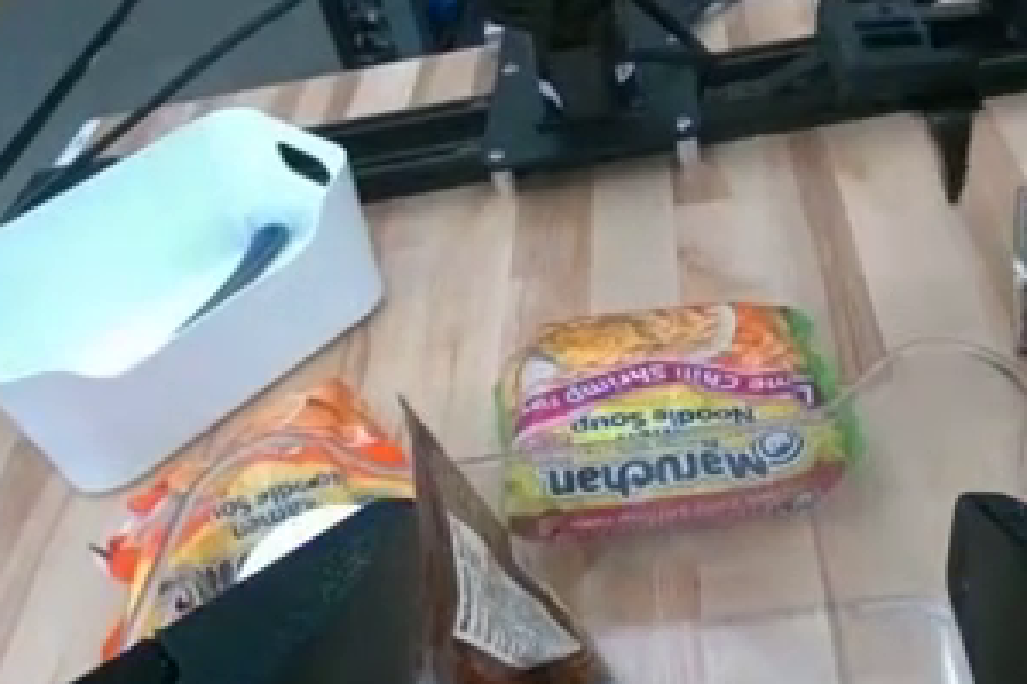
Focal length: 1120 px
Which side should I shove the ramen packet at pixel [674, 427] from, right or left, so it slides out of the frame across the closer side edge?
Left.
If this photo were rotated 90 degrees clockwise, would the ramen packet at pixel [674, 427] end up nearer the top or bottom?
Bottom.
